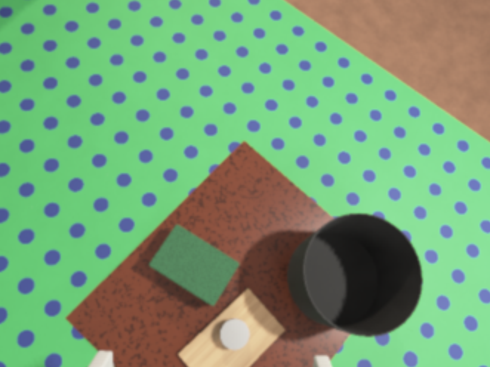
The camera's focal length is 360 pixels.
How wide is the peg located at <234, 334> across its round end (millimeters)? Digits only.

34

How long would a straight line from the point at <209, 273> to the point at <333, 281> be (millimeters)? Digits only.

162

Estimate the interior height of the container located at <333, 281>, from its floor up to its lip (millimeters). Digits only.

98

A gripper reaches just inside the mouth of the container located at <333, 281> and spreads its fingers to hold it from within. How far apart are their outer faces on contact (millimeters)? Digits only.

122

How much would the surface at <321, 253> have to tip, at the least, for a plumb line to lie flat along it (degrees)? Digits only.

90

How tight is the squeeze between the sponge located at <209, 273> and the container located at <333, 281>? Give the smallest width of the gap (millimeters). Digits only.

64

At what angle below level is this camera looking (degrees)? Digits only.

72

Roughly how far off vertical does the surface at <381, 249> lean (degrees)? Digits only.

2

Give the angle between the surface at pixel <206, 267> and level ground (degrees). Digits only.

0

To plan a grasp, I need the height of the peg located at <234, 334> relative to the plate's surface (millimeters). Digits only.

17

